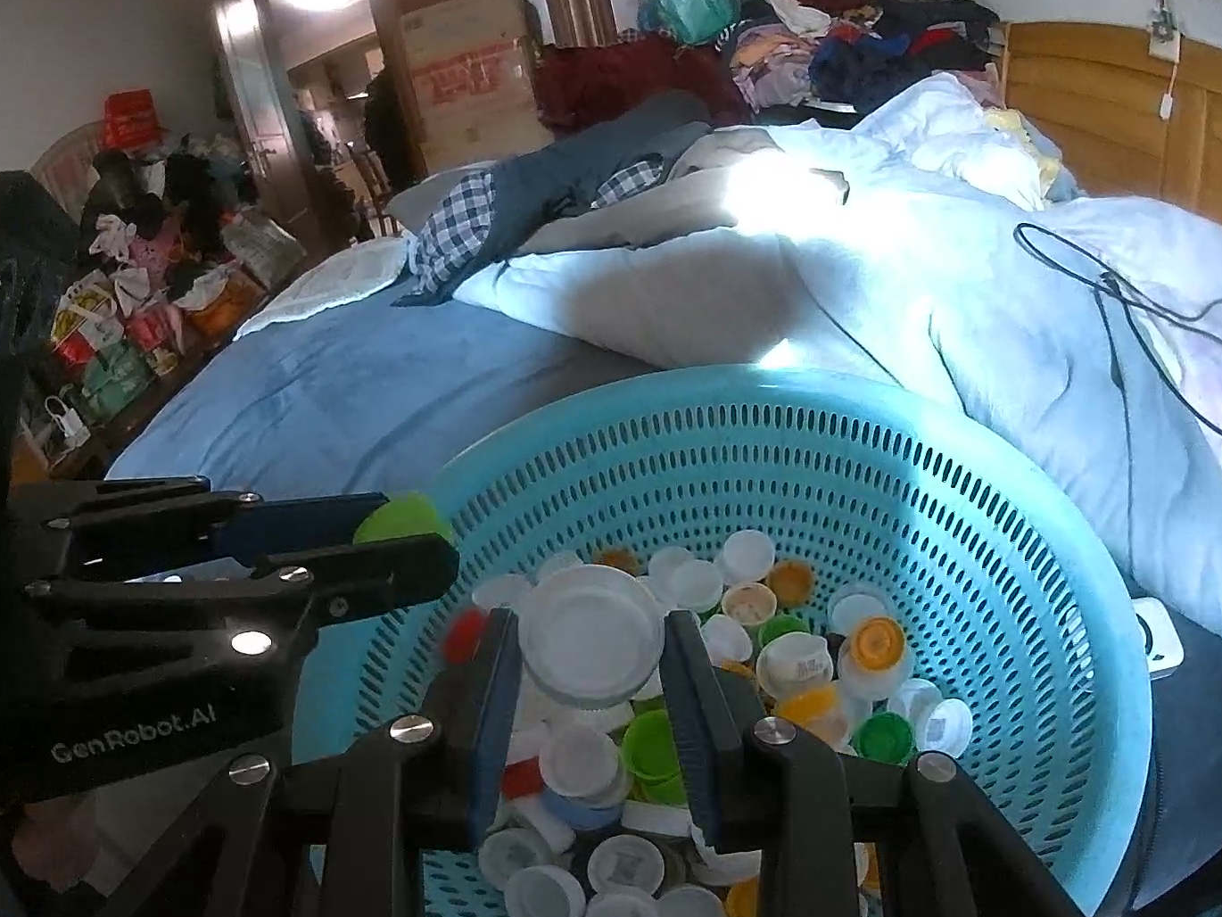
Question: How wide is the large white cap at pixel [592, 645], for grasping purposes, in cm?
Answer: The large white cap at pixel [592, 645] is approximately 3.2 cm in width.

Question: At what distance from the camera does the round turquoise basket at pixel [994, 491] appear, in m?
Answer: In camera coordinates, the round turquoise basket at pixel [994, 491] has a depth of 0.222 m.

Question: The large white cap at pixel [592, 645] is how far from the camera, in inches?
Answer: The camera sees the large white cap at pixel [592, 645] at a depth of 4.4 in.

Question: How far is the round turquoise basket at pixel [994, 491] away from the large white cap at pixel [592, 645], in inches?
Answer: Measured point to point, the round turquoise basket at pixel [994, 491] and the large white cap at pixel [592, 645] are 9.3 in apart.

